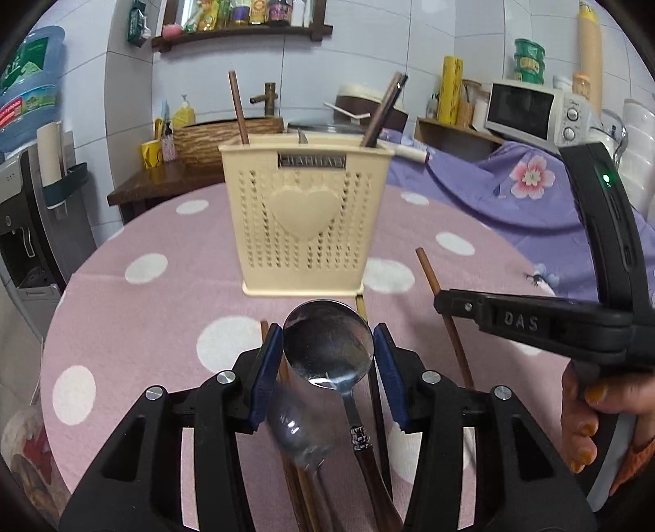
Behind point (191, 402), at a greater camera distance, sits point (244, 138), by 152 mm.
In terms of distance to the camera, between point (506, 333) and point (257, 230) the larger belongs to point (257, 230).
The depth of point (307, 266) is 245 mm.
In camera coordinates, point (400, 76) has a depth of 212 mm.
